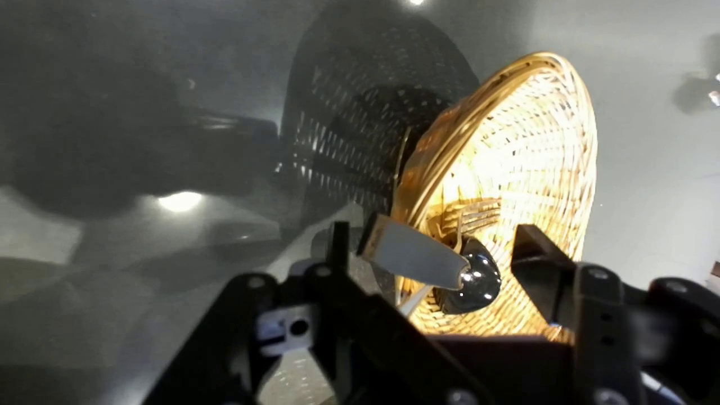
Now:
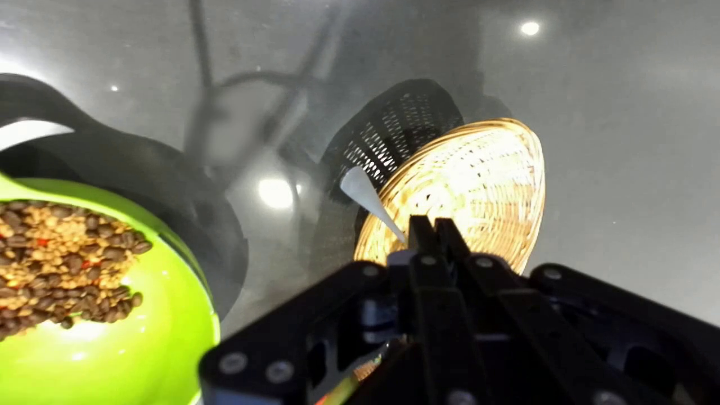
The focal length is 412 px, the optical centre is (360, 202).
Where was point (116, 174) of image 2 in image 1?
out of view
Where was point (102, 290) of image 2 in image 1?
out of view
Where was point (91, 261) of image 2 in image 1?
out of view
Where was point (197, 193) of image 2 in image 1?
[98, 323]
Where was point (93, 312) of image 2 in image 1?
out of view
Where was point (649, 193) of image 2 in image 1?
[630, 171]
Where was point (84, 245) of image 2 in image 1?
out of view
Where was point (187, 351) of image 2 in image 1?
out of view
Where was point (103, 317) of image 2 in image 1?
out of view
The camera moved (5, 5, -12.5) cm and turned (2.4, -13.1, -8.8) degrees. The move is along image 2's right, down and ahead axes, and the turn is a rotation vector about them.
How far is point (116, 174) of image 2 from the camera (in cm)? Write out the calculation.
Same point in image 1: out of view, so can't triangulate
Estimated depth ≈ 28.7 cm
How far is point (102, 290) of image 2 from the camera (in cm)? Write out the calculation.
Same point in image 1: out of view, so can't triangulate
Estimated depth ≈ 29.4 cm
